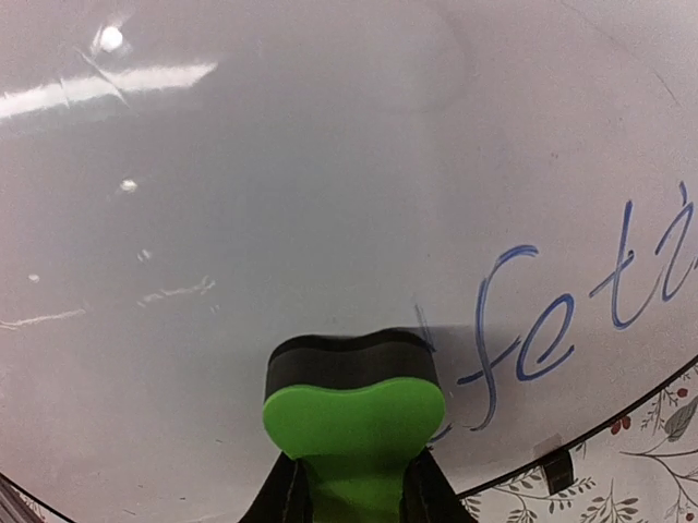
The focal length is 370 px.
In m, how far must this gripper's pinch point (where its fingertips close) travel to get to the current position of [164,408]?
0.057

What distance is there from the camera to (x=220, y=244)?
73 mm

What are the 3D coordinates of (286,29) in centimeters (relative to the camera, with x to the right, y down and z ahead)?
(-1.1, -4.0, 5.6)

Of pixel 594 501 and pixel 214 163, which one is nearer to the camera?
pixel 214 163

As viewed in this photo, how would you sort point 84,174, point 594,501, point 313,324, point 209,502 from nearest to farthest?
point 84,174 → point 313,324 → point 209,502 → point 594,501

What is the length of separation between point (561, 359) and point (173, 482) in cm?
14.4

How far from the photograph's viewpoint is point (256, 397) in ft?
0.312

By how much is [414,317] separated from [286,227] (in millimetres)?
37

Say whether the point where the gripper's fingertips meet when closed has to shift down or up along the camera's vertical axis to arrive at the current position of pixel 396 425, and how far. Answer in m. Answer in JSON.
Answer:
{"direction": "up", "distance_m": 0.017}

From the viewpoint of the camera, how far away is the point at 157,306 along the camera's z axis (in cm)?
7.9

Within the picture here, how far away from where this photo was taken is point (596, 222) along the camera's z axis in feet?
0.273

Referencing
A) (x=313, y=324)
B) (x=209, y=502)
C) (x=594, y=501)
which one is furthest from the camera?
(x=594, y=501)

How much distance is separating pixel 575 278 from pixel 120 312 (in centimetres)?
11.8

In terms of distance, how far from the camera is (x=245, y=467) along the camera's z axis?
0.108 metres

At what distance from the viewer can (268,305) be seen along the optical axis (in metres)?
0.081

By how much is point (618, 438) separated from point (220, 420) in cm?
19.9

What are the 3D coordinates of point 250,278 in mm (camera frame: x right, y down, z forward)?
(-22, 4, 78)

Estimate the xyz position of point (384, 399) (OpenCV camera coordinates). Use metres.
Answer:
(0.007, 0.028, 0.071)

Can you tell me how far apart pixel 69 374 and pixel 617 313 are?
0.172 m

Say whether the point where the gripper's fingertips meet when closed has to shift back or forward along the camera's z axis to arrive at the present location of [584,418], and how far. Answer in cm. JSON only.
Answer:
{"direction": "forward", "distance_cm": 2.6}

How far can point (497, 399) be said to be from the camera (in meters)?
0.105

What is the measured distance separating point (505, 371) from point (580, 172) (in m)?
0.059

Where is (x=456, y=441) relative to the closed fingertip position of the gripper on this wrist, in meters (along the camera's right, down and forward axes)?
(0.035, 0.010, 0.020)

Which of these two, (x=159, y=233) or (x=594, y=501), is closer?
(x=159, y=233)

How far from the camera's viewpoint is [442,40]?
0.063 meters

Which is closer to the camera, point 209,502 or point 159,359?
point 159,359

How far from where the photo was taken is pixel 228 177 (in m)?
0.067
